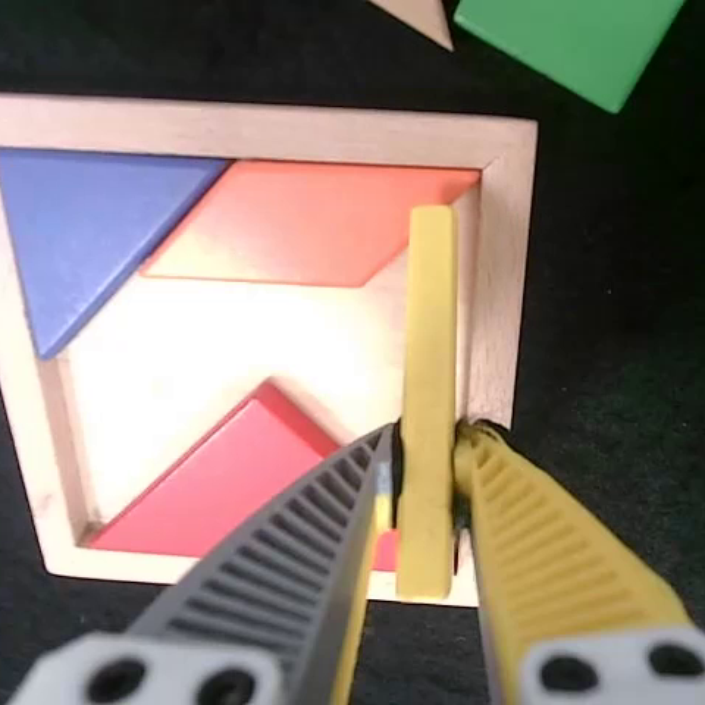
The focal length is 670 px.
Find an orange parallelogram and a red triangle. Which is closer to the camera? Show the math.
Orange parallelogram: pixel (306, 221), depth ~ 13.9 cm
Red triangle: pixel (226, 486), depth ~ 16.7 cm
Compare the depths: 13.9 < 16.7
Closer: orange parallelogram
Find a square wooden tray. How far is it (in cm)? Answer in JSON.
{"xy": [500, 221], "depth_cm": 13.5}
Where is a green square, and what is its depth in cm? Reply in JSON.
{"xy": [577, 35], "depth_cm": 12.0}
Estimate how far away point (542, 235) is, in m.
0.14
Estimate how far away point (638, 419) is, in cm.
15.5
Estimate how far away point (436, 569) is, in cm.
12.1
